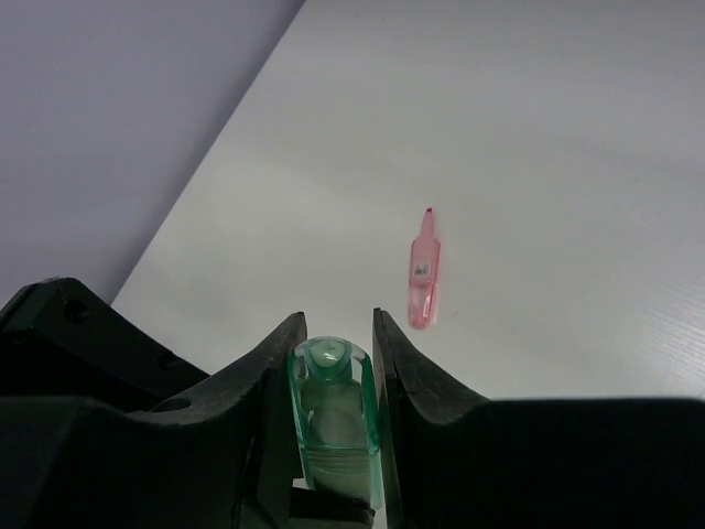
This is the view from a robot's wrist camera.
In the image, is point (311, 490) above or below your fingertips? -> Below.
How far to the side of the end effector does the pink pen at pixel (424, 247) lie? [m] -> Right: 0.071 meters.
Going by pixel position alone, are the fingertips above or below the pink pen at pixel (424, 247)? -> Below.
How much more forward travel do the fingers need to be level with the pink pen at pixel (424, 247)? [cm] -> Around 19.5 centimeters.
